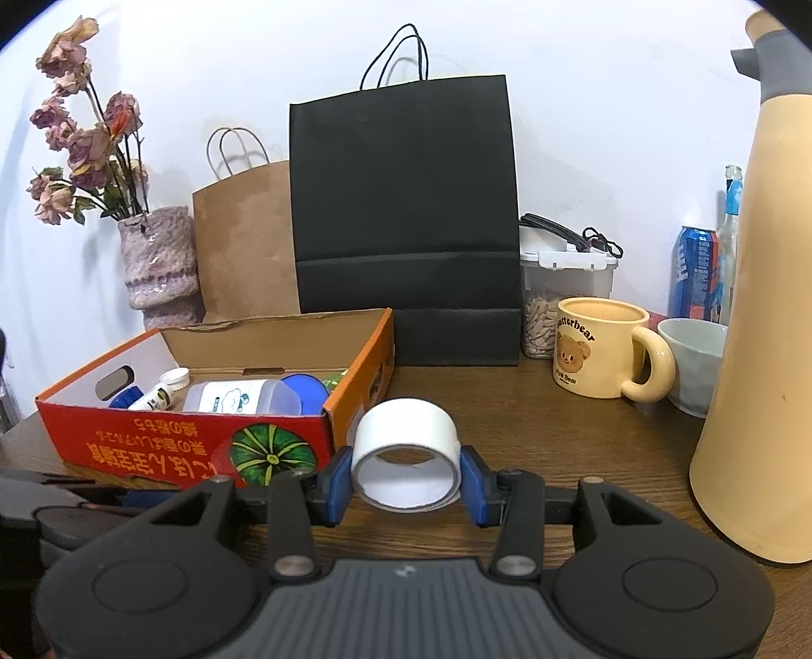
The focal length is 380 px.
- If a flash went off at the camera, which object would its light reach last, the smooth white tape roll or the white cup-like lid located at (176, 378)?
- The white cup-like lid.
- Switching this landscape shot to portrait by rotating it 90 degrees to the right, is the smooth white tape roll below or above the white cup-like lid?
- Below.
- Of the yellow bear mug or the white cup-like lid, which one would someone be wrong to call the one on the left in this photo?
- The yellow bear mug.
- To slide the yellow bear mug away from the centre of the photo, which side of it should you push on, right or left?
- Left.
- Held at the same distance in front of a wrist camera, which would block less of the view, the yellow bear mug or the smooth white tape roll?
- The smooth white tape roll.
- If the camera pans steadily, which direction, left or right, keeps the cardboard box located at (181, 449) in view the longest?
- Left.
